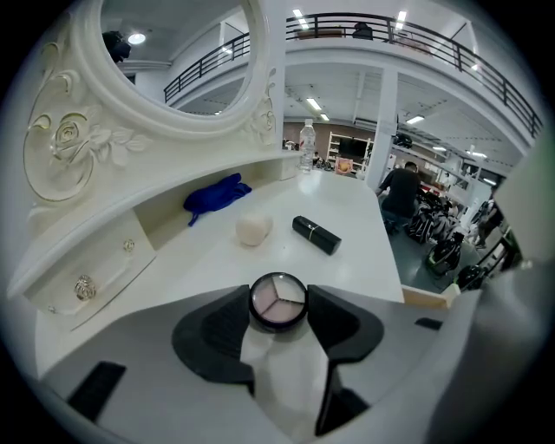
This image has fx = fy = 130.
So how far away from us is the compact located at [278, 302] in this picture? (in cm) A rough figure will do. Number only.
10
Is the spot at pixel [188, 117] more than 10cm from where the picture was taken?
yes
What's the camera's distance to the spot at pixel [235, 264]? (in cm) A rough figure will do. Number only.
15
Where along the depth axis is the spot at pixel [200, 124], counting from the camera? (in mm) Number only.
218
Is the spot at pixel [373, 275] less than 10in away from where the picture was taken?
yes
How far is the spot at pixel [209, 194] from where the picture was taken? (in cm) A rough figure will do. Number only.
25
